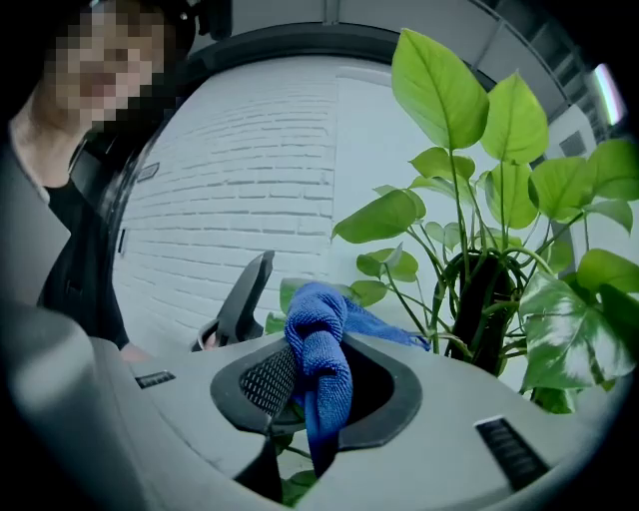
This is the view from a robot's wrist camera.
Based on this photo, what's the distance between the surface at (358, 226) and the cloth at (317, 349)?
~15.5 cm.
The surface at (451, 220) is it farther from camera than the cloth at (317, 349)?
Yes.
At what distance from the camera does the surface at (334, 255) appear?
~49.6 cm.
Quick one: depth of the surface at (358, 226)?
~18.9 cm.
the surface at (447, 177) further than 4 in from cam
Yes.
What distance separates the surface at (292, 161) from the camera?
~55.2 cm.
